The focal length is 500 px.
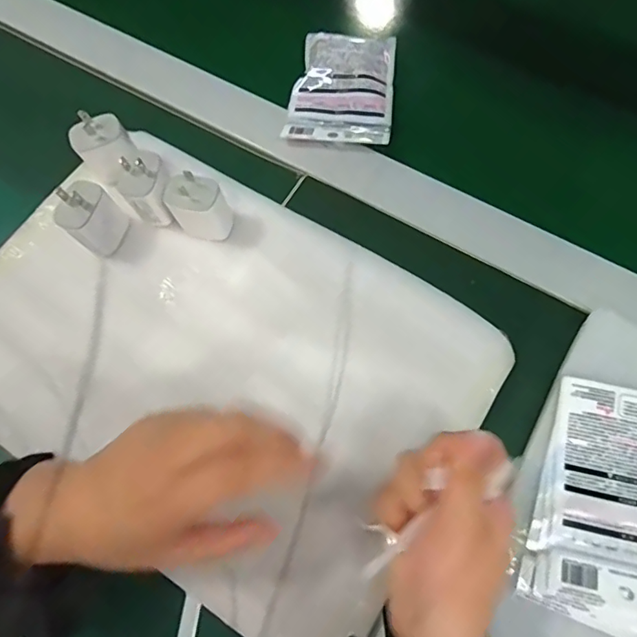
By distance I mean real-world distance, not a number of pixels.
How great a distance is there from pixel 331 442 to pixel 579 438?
0.172 metres

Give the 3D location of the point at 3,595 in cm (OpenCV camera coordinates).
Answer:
(-17.2, 15.2, 28.7)

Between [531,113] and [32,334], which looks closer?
[32,334]

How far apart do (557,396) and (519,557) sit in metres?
0.112

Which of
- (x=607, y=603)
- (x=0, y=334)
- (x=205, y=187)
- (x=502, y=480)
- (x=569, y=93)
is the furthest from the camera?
(x=569, y=93)

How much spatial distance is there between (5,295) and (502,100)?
0.551m

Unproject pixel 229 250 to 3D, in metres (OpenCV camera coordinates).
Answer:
(-0.073, -0.057, 0.420)

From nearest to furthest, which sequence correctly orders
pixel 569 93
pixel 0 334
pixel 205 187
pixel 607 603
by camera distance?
pixel 607 603, pixel 205 187, pixel 0 334, pixel 569 93

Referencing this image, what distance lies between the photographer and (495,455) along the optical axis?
27.7 cm

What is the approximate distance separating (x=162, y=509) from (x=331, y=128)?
0.348 m

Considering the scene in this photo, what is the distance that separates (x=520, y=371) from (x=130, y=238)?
0.333 metres

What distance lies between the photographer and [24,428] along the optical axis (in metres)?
0.428

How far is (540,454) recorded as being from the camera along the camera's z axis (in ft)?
1.126

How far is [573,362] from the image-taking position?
0.360m

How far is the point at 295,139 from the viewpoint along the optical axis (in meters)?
0.454

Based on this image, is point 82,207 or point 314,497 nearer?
point 314,497

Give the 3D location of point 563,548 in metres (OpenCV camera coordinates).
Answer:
(0.159, 0.148, 0.320)

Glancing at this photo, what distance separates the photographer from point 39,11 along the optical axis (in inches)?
22.43

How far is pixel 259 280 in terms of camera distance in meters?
0.411

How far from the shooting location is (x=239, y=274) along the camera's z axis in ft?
1.360

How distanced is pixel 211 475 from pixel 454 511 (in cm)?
13.2

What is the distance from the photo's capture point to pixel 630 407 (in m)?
0.344
